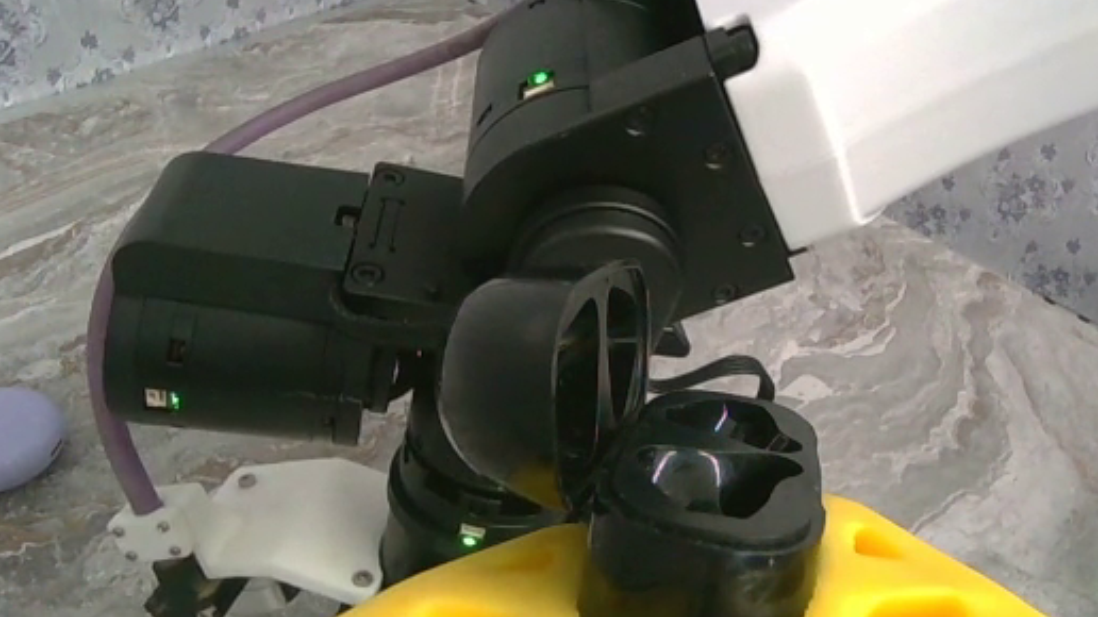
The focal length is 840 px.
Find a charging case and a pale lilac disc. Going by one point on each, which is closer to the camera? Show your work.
Charging case: pixel (703, 494), depth ~ 8.0 cm
Pale lilac disc: pixel (11, 441), depth ~ 34.4 cm
Compare the depths: 8.0 < 34.4
Closer: charging case
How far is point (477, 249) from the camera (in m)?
0.170
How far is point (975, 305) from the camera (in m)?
0.618
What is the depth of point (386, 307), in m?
0.175
